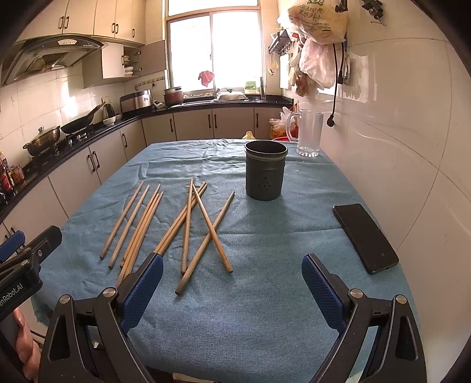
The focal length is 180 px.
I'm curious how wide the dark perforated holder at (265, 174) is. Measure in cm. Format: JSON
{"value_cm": 7.3}

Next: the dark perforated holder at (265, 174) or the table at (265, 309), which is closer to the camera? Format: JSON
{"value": "table"}

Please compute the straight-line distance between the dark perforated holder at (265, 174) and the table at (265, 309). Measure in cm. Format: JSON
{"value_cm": 22.3}

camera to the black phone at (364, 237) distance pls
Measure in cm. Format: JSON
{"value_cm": 24.4}

